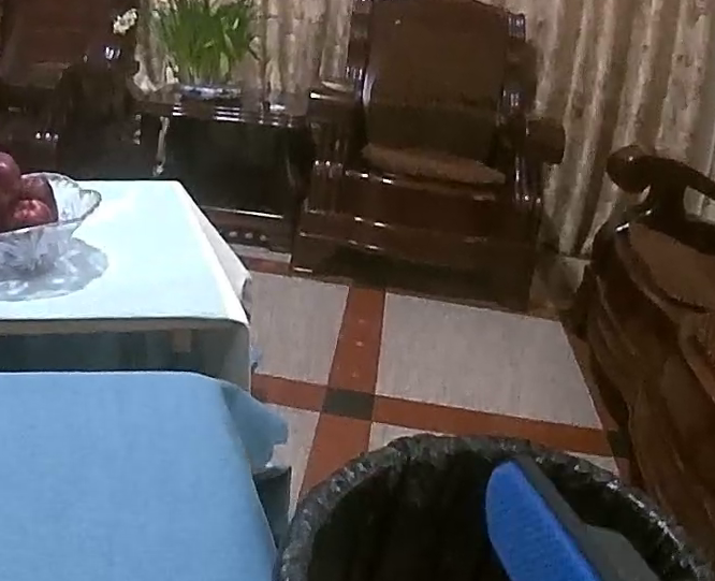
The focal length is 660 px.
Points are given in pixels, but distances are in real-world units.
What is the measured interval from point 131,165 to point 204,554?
225.6cm

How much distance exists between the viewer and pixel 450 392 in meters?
1.666

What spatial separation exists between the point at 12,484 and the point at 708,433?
44.40 inches

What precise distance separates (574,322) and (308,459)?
3.642 ft

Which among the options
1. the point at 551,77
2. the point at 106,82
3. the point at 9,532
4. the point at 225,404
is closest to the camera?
the point at 9,532

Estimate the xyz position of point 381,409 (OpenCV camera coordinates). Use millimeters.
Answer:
(61, 278, 1545)

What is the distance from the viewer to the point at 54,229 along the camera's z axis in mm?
737

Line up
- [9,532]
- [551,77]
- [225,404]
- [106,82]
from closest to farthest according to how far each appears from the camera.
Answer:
[9,532] < [225,404] < [106,82] < [551,77]

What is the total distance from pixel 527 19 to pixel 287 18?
3.399ft

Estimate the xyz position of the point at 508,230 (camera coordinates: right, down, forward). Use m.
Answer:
(0.498, -0.192, 2.124)

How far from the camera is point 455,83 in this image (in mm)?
2537

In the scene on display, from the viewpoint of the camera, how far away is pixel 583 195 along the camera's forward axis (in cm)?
283.9

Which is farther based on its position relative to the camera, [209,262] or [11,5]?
[11,5]

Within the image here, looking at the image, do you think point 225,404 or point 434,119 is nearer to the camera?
point 225,404

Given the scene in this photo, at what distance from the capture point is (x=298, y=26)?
266.8 cm

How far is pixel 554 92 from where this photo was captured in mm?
2714

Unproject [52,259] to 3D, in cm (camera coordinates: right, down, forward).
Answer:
(-39.7, -4.1, 80.0)

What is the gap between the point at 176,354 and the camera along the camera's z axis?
0.768 metres

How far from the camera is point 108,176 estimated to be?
2347 millimetres

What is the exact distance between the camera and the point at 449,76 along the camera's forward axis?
253.9 centimetres

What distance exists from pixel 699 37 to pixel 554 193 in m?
1.036

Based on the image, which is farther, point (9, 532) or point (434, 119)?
point (434, 119)

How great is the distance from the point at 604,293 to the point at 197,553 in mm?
1621
